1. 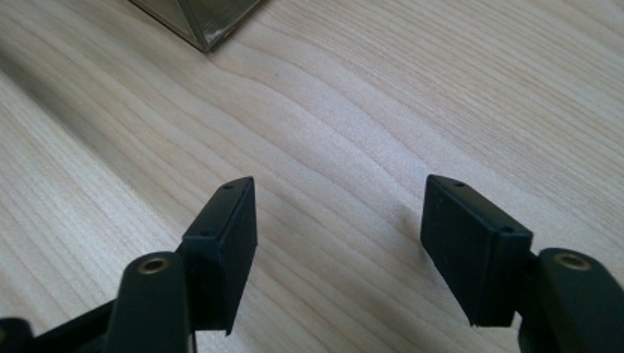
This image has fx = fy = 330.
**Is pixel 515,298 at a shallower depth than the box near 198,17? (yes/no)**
yes

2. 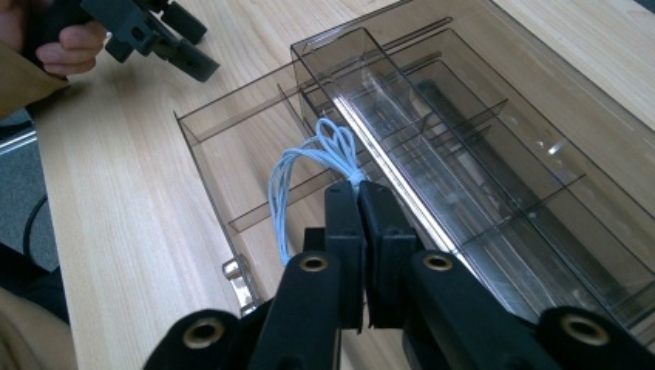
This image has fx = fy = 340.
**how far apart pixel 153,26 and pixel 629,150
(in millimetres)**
332 mm

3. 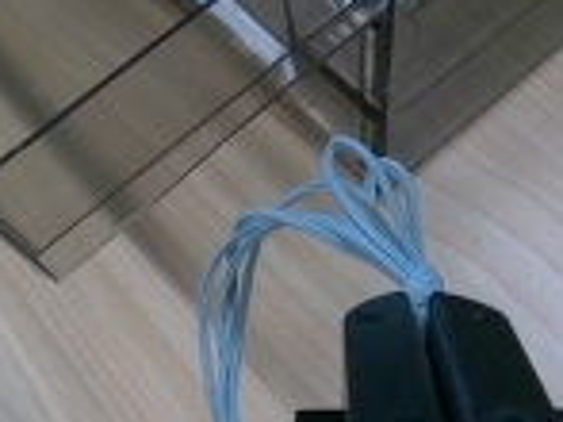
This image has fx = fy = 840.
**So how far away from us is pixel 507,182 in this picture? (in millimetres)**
233 mm

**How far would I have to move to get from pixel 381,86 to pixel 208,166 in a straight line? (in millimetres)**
70 mm

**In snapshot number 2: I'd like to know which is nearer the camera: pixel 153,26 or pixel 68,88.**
pixel 153,26

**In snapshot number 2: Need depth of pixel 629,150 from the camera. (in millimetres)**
186 mm

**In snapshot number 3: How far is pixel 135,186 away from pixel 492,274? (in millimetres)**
107 mm

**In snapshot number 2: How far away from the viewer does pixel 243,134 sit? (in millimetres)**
313 mm

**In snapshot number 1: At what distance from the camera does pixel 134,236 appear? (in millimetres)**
113 mm

